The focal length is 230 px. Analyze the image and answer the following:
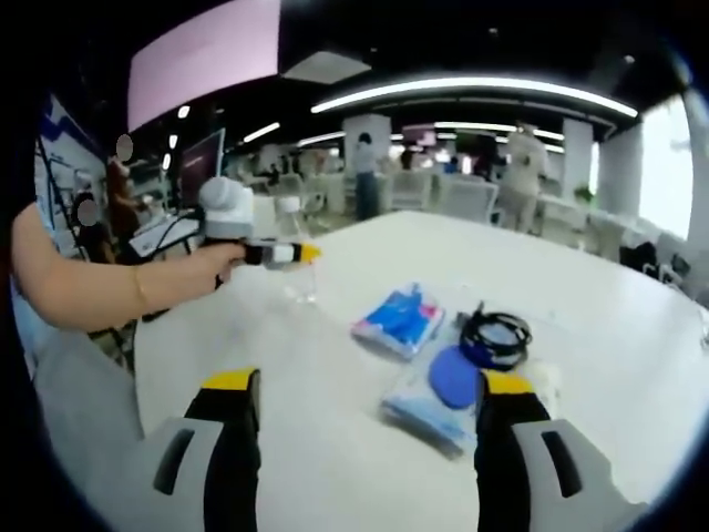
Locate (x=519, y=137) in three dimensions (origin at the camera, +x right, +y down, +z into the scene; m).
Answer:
(1.542, -1.330, 1.711)

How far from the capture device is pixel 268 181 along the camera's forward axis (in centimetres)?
470.3

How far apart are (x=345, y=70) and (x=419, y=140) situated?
61.12 inches

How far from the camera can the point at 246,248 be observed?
0.261 m

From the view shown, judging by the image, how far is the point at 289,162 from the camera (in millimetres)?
4934

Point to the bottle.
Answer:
(298,285)

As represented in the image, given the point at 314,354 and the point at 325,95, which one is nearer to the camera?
the point at 314,354

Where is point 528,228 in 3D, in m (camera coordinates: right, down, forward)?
(1.853, -0.468, 2.173)

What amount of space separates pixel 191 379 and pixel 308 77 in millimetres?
3770

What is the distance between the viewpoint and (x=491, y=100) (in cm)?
343.9

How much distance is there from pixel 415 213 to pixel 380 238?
0.397 meters

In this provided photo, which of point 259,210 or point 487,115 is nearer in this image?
point 259,210

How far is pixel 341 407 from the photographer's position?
23.0 cm

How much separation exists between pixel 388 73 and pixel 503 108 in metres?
2.719

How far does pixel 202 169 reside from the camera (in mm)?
513

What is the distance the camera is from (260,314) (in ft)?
1.279

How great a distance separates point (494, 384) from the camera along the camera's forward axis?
0.085 m

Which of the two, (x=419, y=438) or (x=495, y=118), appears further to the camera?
(x=495, y=118)

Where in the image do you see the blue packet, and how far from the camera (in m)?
(400, 323), 0.333 m
